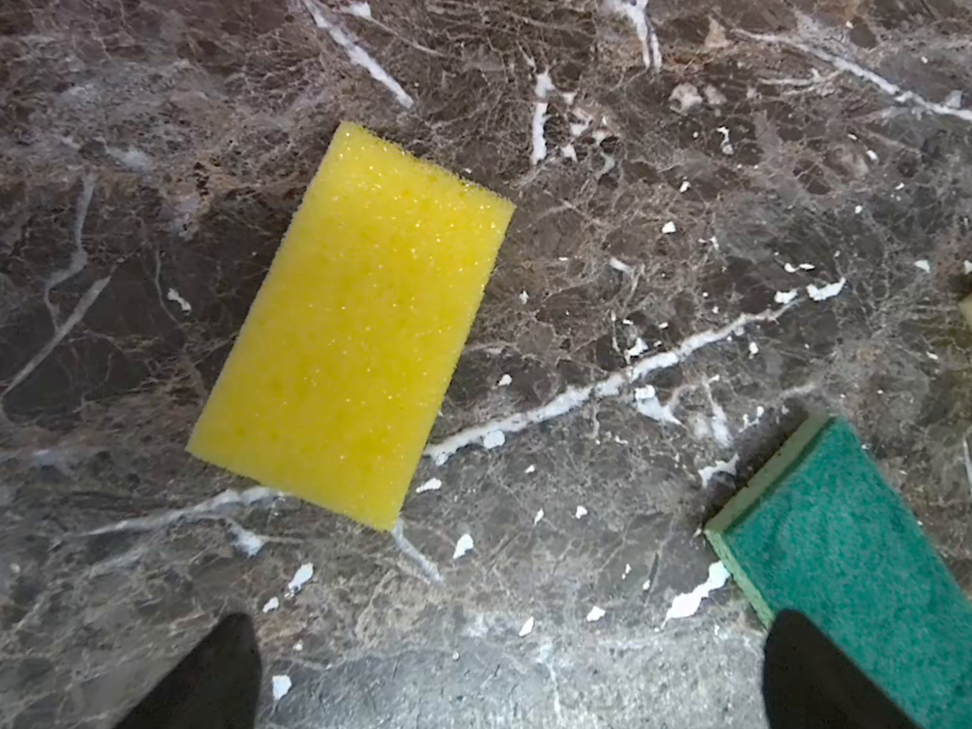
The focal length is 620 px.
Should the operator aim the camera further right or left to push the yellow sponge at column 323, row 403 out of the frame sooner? right
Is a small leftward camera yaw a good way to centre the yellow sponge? yes
